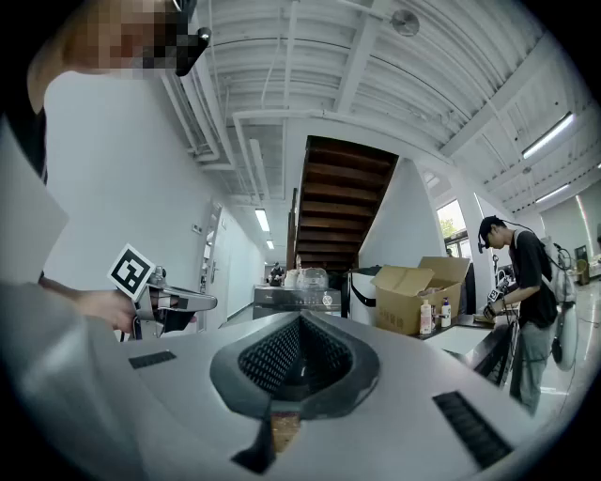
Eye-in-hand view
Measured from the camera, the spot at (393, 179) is 176.6 cm away.
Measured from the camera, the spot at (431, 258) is 117.9 cm away.
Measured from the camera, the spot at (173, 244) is 117.9 cm away.
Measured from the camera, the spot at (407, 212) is 158.2 cm away.
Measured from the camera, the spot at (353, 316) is 164.1 cm away.
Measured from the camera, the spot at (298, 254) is 268.6 cm away.
